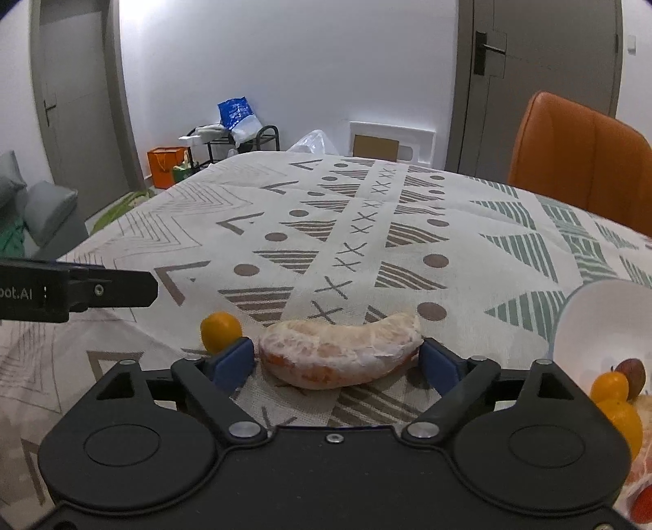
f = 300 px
the spot at x=277, y=486 depth from viewpoint: 4.1 centimetres
the spot at x=518, y=254 depth from viewpoint: 22.1 centimetres
the spot at x=262, y=89 depth from viewpoint: 157.0 centimetres
the spot at x=257, y=128 depth from viewpoint: 164.6 centimetres
the spot at x=394, y=34 depth from viewpoint: 114.9 centimetres
the spot at x=124, y=332 depth from viewpoint: 16.3 centimetres
the spot at x=222, y=220 distance to camera: 27.1 centimetres
straight-line distance the spot at x=124, y=332 to the spot at x=262, y=89: 182.9 centimetres
